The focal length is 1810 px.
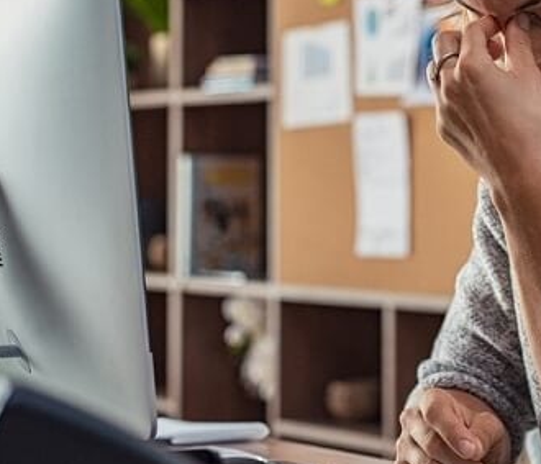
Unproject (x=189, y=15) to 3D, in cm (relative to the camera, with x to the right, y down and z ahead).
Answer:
(-20, -53, 443)

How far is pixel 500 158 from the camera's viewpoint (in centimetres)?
155

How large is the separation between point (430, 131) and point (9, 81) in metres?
2.07

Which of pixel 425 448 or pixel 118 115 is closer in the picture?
pixel 118 115

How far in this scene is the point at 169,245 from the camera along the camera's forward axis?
4.49m

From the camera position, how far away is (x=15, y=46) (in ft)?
4.60

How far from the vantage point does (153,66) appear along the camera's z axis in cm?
477

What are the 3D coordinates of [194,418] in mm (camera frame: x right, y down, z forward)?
(-182, 449, 4407)

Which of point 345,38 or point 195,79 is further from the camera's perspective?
point 195,79

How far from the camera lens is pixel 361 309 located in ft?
13.5

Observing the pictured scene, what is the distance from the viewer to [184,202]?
431cm

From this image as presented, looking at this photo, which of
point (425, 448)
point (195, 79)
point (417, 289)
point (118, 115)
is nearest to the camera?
point (118, 115)

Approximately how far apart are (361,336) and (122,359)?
9.41 ft

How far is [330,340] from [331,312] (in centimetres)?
6

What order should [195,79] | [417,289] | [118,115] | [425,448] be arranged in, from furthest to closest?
[195,79] > [417,289] > [425,448] > [118,115]

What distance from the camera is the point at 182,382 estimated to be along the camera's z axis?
440 centimetres

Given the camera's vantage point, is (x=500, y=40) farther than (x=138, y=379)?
Yes

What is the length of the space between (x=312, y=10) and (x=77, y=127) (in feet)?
8.49

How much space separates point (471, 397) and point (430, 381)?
1.9 inches

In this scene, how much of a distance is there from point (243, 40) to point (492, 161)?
9.75 feet

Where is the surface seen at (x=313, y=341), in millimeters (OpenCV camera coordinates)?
(97, 245, 4064)

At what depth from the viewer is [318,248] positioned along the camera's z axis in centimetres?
383

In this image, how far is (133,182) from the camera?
4.03 ft
